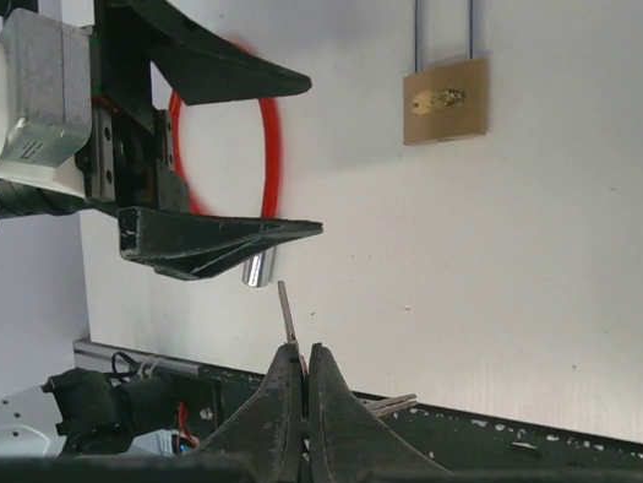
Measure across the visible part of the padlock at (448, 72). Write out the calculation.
Physical size ≈ 4.9 cm
Edges: (414, 72), (488, 72)
Size in the image = 488 - 414 = 74 px
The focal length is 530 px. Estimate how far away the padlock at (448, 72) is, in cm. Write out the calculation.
Distance = focal length * physical size / size in the image = 530 * 4.9 / 74 = 35.1 cm
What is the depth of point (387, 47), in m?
0.38
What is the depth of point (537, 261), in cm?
31.7
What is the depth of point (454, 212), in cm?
35.3
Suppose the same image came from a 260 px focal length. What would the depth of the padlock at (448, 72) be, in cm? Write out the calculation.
Distance = focal length * physical size / size in the image = 260 * 4.9 / 74 = 17.2 cm
